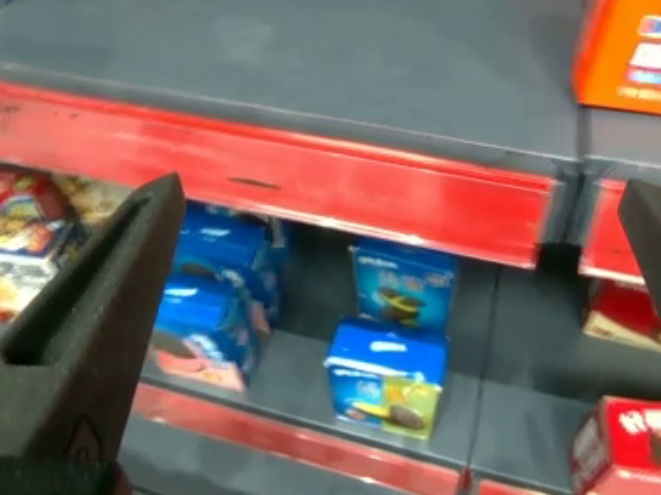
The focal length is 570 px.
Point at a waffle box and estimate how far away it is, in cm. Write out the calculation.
Location: (386, 361)
Opposite edges: (325, 362), (442, 389)
Size in pixels = sqrt((442 - 325)**2 + (389 - 362)**2) = 120 px
True size ~ 10.0 cm
Depth = focal length * true size / size in pixels = 570 * 10.0 / 120 = 47.5 cm
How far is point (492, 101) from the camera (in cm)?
25.4
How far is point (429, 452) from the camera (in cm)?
54.6
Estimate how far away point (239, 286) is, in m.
0.526
